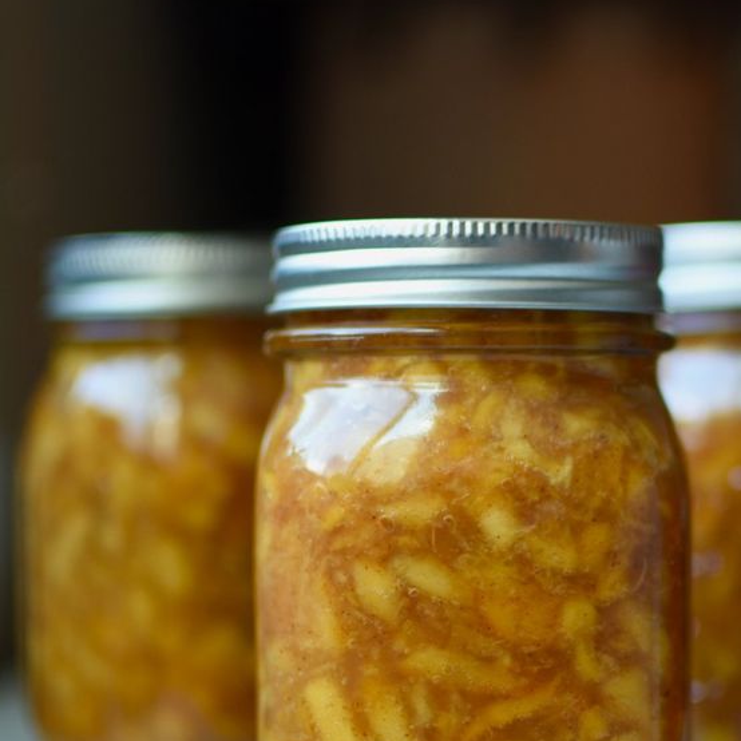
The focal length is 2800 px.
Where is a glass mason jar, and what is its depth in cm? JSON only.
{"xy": [470, 593], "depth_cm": 48.4}
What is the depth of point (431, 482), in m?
0.485
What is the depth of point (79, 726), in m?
0.594
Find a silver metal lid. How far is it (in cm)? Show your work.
Pixel: (468, 264)
Opposite edges: (276, 264), (657, 266)
Span in pixels = √((657 - 276)² + (266 - 264)²) = 381 px
Physical span ≈ 6.7 cm
Distance = focal length × physical span / span in pixels = 2800 × 6.7 / 381 = 49.2 cm
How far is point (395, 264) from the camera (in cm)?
49.3
